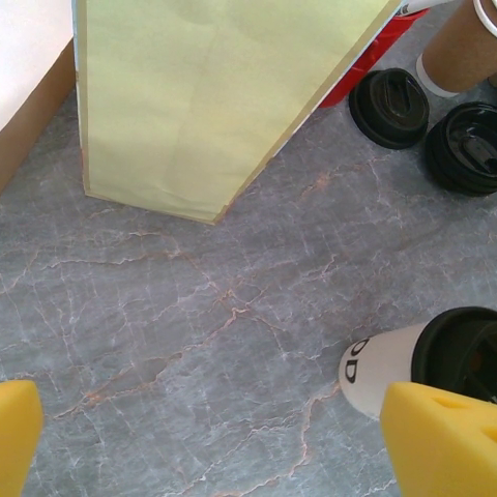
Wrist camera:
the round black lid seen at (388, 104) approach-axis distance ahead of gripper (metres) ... 0.36
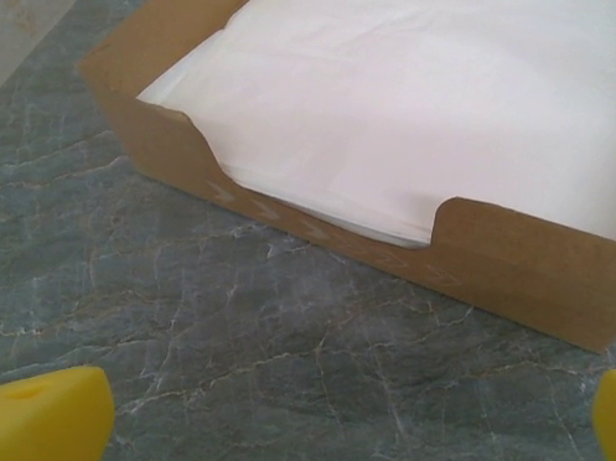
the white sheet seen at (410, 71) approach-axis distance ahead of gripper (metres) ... 0.14
